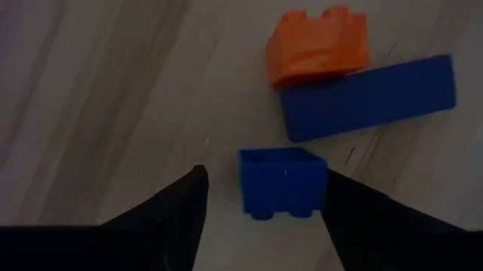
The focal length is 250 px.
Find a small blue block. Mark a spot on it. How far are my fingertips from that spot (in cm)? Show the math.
Where the fingertips would meet: pixel (265, 180), depth ≈ 11.0 cm
Small blue block: pixel (283, 184), depth ≈ 8.7 cm
Forward = object depth - fingertip depth = 8.7 - 11.0 = -2.3 cm
Right of the fingertips ≈ 0.4 cm
Down from the fingertips ≈ -0.2 cm
Distance = √(forward² + right² + down²) = √((-2.3)² + 0.4² + (-0.2)²) = 2.3 cm
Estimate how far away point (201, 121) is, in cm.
11.9
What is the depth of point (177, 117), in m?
0.118
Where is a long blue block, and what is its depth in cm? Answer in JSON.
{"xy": [370, 98], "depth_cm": 10.7}
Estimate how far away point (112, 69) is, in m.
0.114
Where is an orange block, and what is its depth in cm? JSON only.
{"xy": [317, 45], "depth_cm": 8.8}
